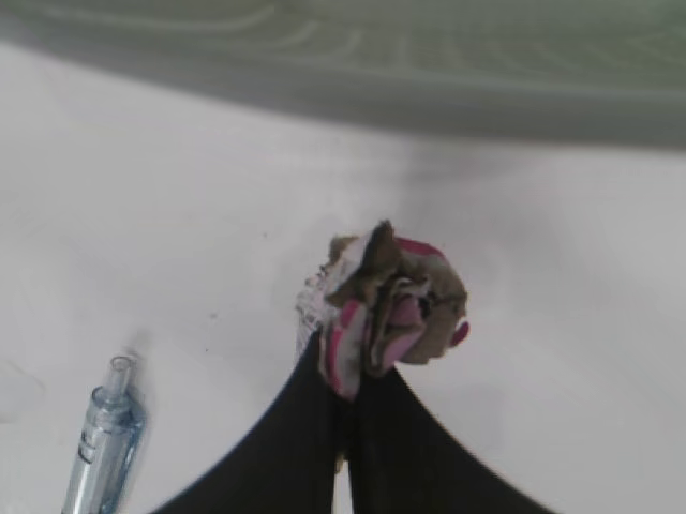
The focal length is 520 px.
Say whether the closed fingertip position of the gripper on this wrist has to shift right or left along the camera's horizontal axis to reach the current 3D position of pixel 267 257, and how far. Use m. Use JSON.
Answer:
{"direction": "left", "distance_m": 0.020}

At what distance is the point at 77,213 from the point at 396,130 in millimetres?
87

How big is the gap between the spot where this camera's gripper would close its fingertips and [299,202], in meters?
0.04

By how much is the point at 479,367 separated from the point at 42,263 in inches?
4.87

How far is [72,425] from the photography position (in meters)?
0.16

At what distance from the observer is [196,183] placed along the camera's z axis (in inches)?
5.39

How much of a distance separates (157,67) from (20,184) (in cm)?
5.0

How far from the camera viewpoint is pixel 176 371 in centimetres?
15.2

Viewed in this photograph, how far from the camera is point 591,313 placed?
139 millimetres

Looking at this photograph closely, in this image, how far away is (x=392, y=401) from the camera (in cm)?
8.7

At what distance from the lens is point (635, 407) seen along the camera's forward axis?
0.477ft

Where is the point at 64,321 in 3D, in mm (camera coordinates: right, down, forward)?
(-79, 24, 150)

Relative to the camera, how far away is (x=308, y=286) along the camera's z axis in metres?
0.14

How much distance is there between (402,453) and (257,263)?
8.0 cm

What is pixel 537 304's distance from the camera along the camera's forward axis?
0.14 m

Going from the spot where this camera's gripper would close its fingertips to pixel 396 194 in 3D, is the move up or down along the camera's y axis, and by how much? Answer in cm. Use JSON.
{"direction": "up", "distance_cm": 3.6}

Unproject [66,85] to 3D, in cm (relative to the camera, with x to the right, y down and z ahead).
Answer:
(-6.9, -3.8, 13.2)

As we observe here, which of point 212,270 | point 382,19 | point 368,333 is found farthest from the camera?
point 212,270

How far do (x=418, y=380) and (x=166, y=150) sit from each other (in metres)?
0.09

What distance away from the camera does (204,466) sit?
6.31 inches

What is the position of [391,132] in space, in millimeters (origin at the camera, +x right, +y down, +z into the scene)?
(12, -26, 130)

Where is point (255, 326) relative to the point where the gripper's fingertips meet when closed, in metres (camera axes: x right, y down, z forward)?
(-0.024, -0.001, 0.026)

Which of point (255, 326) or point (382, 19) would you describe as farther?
point (255, 326)

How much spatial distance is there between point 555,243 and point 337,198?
0.187 feet

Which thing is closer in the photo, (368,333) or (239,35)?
(368,333)

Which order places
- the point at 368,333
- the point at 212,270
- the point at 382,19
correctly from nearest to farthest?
the point at 368,333
the point at 382,19
the point at 212,270
